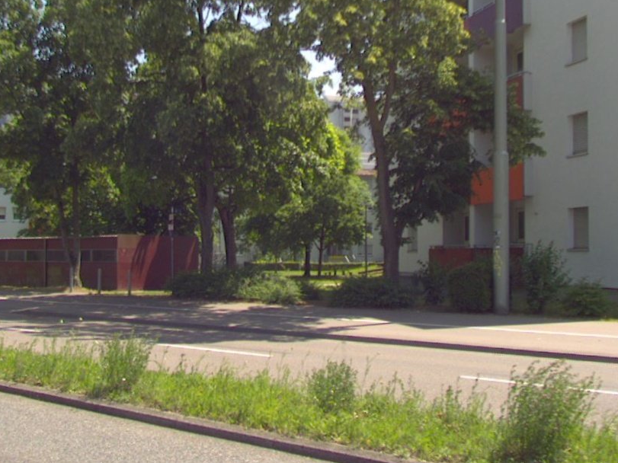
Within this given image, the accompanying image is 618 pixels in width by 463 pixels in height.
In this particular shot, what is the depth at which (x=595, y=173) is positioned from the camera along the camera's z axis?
22065mm

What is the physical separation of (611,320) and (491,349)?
5.35 m

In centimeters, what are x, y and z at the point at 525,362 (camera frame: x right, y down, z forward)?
(314, 187, 1158)

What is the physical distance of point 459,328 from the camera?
15601 millimetres

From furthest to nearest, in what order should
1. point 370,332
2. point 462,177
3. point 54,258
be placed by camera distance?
point 54,258
point 462,177
point 370,332

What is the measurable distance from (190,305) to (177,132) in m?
5.48

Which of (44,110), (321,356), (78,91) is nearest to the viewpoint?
(321,356)

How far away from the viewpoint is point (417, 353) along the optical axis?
1252 centimetres

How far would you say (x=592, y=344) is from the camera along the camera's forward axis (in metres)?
13.1

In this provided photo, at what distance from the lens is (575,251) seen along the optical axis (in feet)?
74.6

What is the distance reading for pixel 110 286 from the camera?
30.3 m

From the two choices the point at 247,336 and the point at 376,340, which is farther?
the point at 247,336

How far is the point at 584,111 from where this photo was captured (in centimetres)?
2258

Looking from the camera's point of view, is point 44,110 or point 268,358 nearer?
point 268,358

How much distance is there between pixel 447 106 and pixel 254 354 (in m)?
10.4

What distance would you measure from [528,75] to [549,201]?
4.02 metres

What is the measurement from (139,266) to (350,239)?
2081 centimetres

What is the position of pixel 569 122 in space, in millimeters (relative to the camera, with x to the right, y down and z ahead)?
(7550, -3096, 23246)

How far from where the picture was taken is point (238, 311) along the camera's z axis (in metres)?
20.5

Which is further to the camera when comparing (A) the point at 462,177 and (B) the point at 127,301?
(B) the point at 127,301

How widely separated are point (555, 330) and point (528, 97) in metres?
11.5

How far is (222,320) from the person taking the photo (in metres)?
18.0

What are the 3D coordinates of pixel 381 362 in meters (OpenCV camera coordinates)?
(1.01, 1.83, 11.12)
